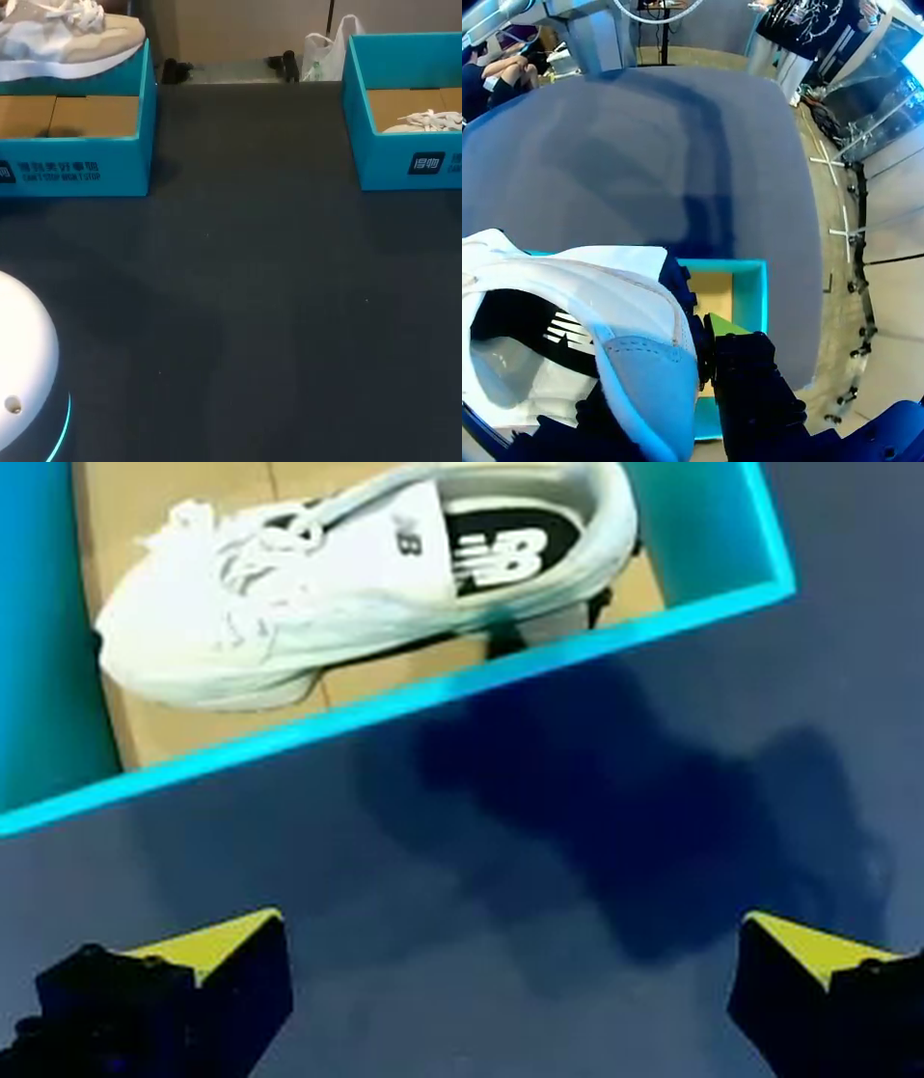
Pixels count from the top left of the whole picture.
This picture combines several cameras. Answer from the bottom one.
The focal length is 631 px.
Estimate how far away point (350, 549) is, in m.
0.26
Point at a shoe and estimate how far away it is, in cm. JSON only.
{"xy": [372, 577], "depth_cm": 26.1}
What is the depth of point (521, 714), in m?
0.37
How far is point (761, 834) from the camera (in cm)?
38.8
